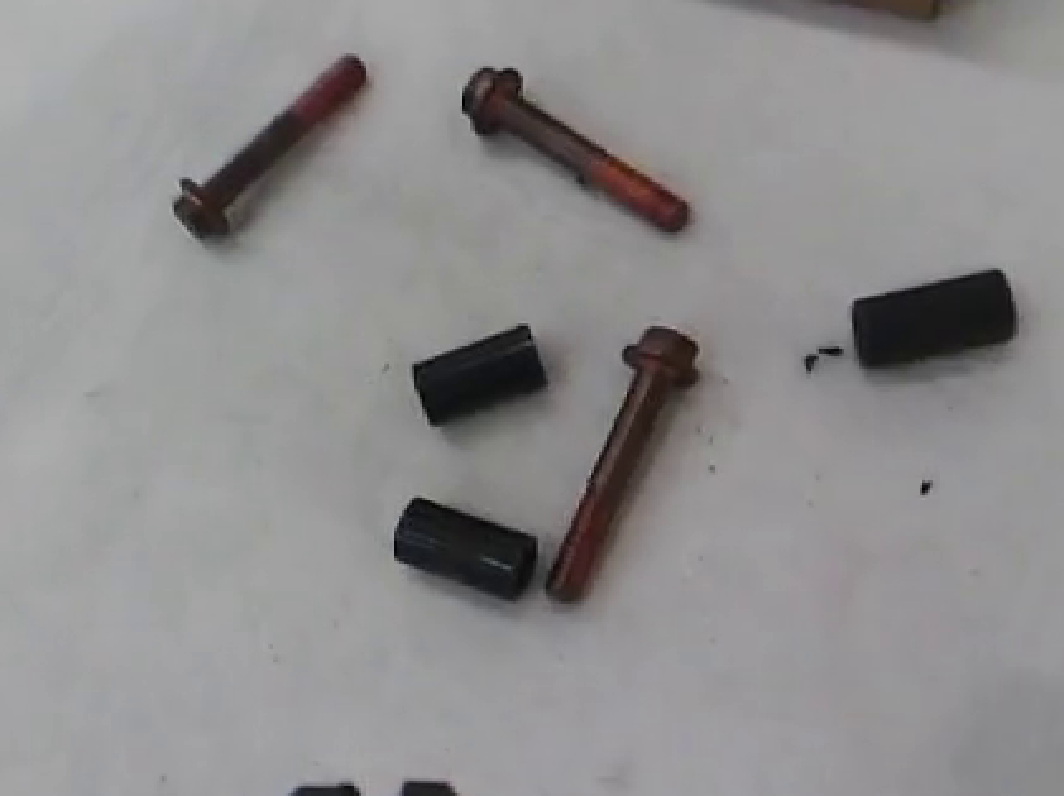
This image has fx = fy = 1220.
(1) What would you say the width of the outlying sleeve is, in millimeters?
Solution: 18
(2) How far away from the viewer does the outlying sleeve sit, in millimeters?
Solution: 294
